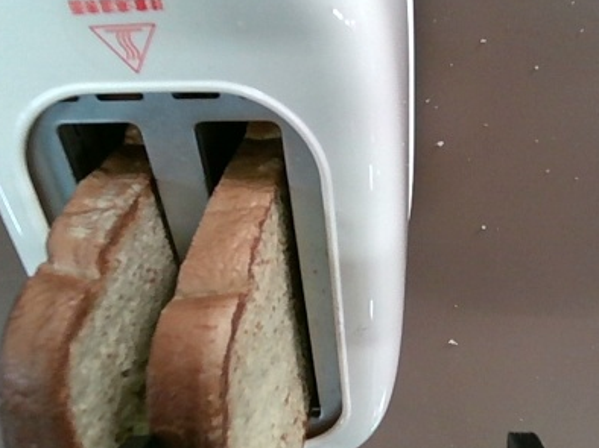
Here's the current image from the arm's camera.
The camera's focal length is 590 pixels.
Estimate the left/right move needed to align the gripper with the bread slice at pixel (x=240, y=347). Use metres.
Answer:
Something like 0.023 m left.
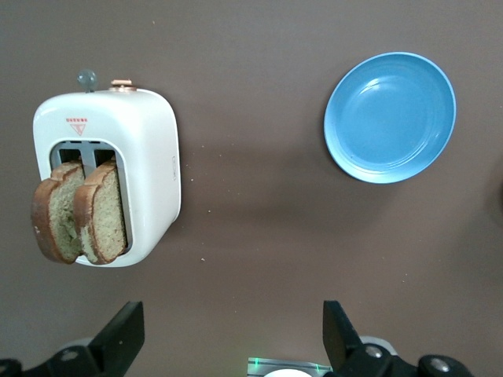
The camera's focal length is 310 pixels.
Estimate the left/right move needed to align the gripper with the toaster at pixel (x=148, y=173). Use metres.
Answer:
Something like 0.121 m left.
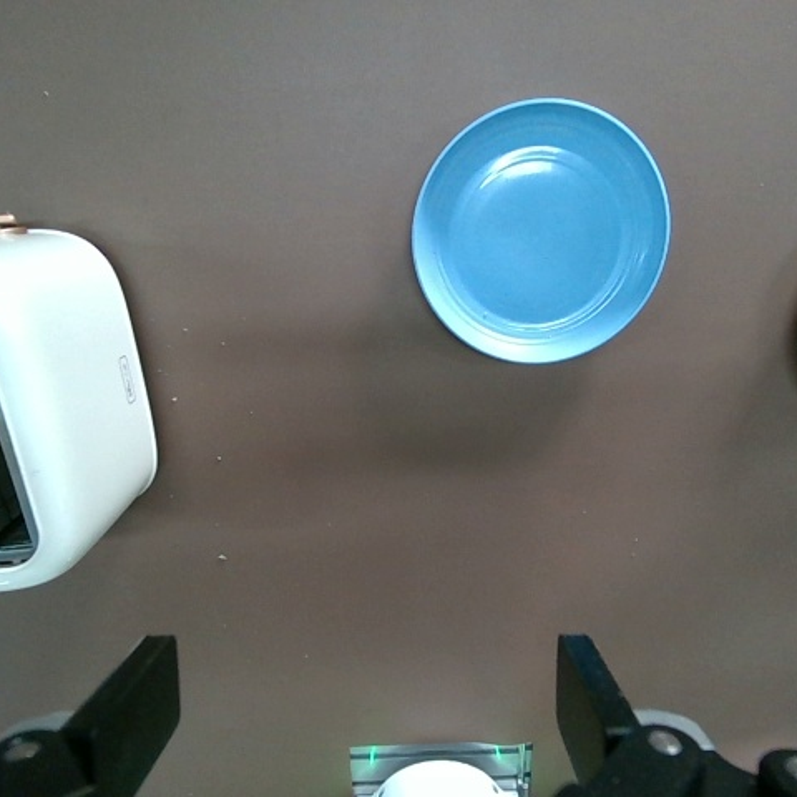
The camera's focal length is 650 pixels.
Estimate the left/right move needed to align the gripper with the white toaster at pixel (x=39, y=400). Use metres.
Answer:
Something like 0.217 m left.
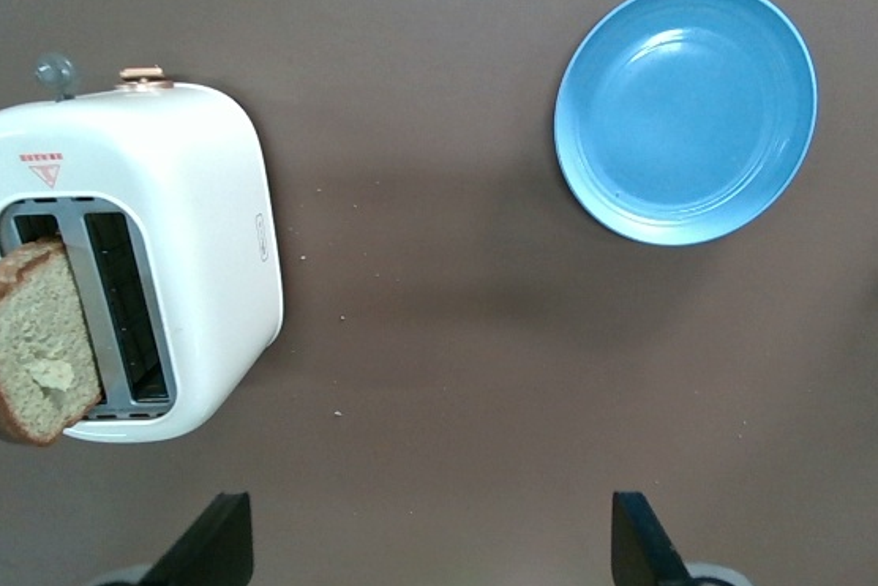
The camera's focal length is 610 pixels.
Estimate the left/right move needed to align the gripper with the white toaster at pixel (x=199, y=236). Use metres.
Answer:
Something like 0.160 m left.
